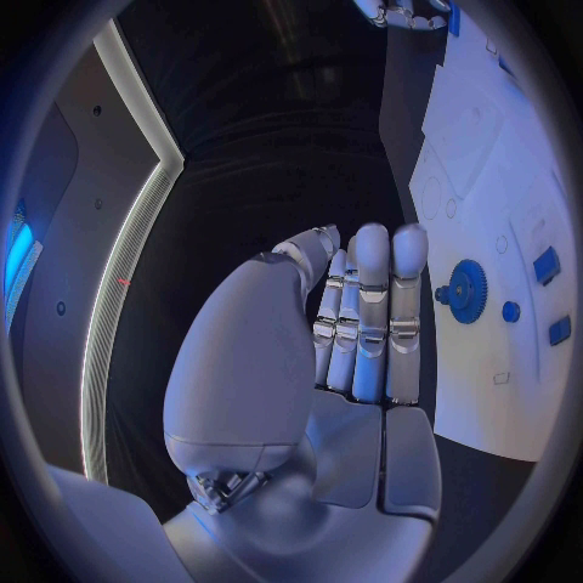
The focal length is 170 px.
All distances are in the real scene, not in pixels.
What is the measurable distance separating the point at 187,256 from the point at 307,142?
100.8 centimetres

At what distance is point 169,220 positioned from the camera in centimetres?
108.4

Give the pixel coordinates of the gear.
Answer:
(465, 290)

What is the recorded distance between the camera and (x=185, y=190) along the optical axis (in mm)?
1174

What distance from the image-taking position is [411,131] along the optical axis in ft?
0.801

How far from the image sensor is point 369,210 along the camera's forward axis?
2.424 feet

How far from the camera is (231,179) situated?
1.035 metres

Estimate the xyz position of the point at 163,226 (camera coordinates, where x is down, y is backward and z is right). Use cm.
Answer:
(-43.2, -107.8, -108.2)

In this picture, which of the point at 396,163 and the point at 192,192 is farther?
the point at 192,192

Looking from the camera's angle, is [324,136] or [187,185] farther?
[187,185]

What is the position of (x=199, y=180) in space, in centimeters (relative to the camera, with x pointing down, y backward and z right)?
(-75.9, -115.6, -80.2)

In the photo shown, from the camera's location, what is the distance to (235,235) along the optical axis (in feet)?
2.865

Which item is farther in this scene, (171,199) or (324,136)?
(171,199)

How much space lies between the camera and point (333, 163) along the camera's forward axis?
2.847ft

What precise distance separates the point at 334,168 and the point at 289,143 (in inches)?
16.21

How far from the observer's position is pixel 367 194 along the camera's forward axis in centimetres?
76.8

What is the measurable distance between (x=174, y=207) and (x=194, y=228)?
458 millimetres

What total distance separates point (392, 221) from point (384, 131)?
15.07 inches
